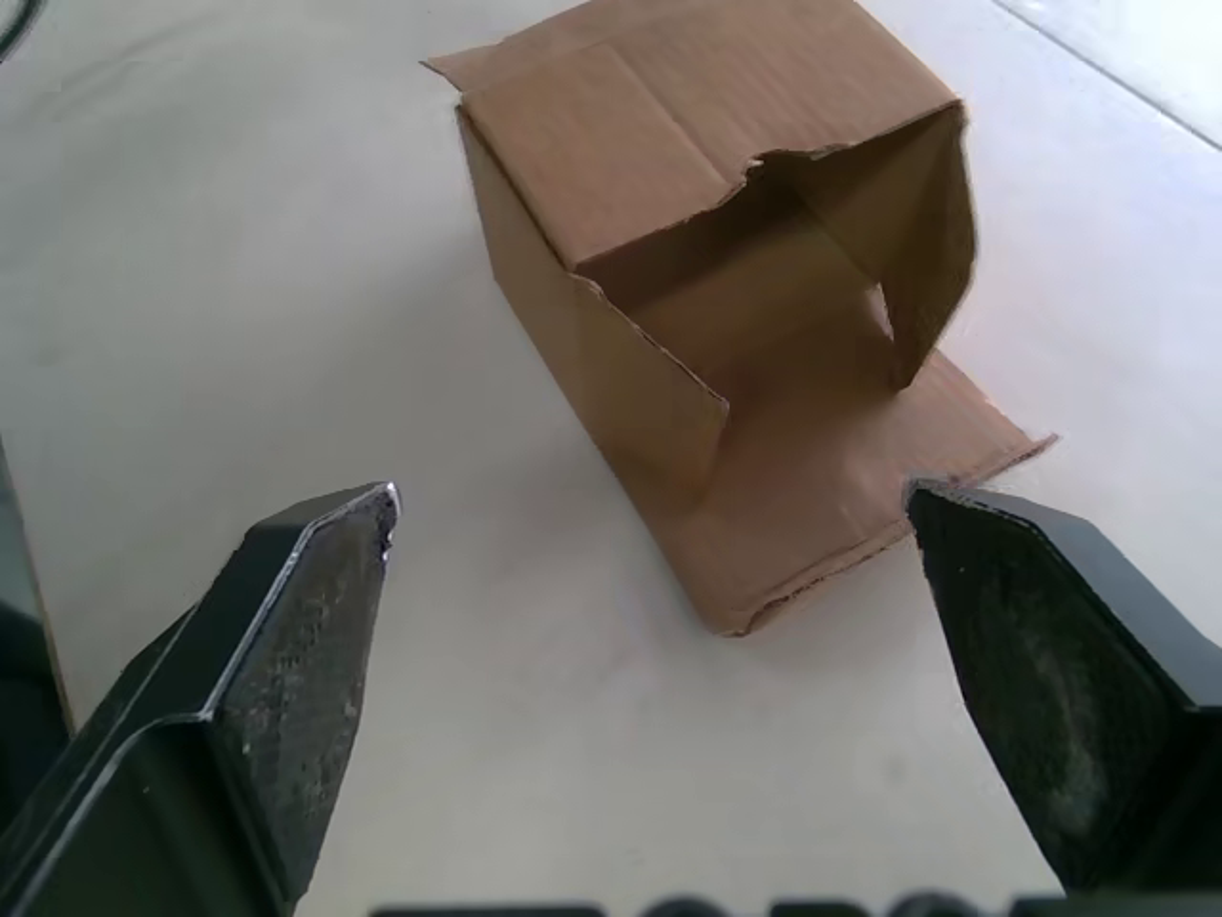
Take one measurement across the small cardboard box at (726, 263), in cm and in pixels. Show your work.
True size: about 12.5 cm
Endpoints: (550, 370), (964, 121)
Apparent size = sqrt((964 - 550)^2 + (370 - 121)^2) = 483 px
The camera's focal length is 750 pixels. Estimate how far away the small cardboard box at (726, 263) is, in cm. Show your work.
Distance from the camera = focal length * true size / apparent size = 750 * 12.5 / 483 = 19.4 cm
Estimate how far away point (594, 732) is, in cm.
18.1
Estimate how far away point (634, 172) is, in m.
0.186
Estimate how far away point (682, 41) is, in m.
0.207
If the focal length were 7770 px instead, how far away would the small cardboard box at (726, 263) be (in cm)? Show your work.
Distance from the camera = focal length * true size / apparent size = 7770 * 12.5 / 483 = 201.1 cm
